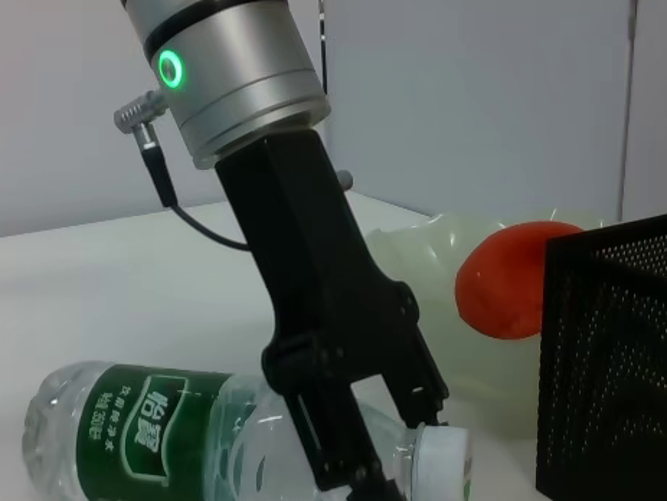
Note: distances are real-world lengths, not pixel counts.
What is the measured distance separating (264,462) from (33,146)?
60.6cm

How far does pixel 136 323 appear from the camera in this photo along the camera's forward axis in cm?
58.4

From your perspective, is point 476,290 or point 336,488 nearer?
point 336,488

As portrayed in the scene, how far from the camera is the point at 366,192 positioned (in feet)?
3.00

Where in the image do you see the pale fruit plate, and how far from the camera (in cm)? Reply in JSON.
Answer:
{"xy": [421, 252], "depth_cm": 56.9}

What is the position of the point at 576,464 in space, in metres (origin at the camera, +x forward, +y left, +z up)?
(0.343, -0.096, -0.084)

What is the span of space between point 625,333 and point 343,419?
4.13 inches

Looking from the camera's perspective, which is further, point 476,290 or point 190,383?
point 476,290

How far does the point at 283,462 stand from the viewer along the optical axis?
31.7 cm

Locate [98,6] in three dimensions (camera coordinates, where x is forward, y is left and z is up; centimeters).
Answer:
(82.7, 21.9, 22.7)

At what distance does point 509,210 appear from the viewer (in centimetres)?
72.8

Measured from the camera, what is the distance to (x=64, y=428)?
33.9cm

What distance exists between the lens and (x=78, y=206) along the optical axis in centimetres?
86.7

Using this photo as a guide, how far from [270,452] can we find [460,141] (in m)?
0.50

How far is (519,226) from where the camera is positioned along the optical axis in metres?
0.51

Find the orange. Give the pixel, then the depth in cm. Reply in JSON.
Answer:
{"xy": [509, 281], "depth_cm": 49.1}

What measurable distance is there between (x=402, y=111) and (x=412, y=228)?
0.27m

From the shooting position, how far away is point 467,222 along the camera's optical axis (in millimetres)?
593

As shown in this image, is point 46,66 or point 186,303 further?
point 46,66

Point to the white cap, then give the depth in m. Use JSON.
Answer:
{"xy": [442, 467], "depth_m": 0.314}
